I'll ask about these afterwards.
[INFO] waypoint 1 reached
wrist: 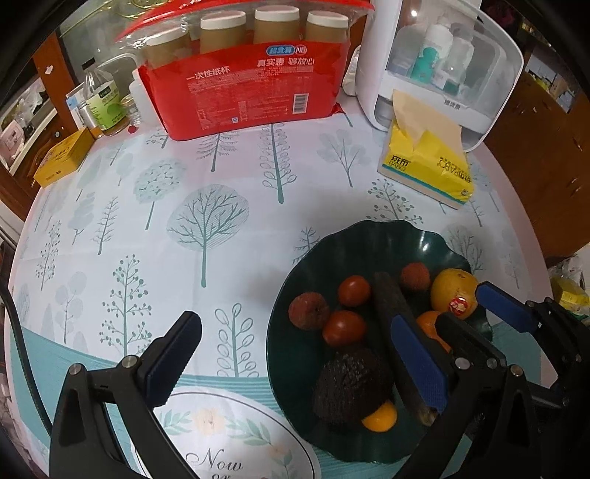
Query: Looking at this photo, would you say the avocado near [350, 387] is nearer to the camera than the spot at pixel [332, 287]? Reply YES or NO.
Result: YES
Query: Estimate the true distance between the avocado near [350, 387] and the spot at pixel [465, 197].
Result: 0.271 m
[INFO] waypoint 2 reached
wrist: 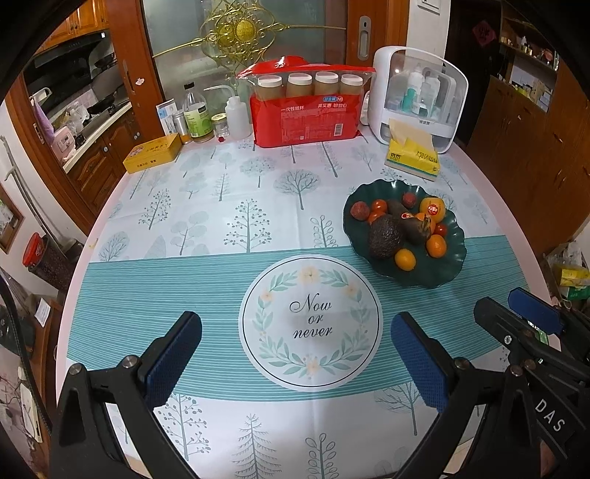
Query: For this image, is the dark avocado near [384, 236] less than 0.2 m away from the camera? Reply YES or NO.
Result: NO
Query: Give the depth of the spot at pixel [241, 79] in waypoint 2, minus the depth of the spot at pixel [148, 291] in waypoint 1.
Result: 0.173 m
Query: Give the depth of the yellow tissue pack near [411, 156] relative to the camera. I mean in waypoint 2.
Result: 0.439 m
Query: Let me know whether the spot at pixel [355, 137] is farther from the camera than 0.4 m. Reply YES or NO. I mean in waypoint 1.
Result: NO
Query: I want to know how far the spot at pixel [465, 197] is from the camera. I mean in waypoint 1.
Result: 0.234 m
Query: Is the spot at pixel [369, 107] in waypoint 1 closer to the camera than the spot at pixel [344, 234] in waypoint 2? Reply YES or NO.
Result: YES
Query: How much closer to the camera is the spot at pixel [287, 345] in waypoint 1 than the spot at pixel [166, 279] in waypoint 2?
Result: 0.166 m
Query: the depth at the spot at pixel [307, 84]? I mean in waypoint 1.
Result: 0.252 m
